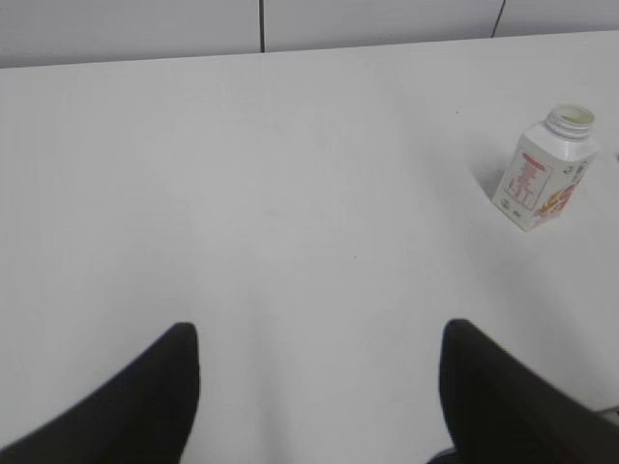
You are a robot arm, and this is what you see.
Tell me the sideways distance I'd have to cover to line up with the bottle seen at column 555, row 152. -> Roughly 7.6 inches to the right.
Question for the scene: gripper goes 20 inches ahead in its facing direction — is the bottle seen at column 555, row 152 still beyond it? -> no
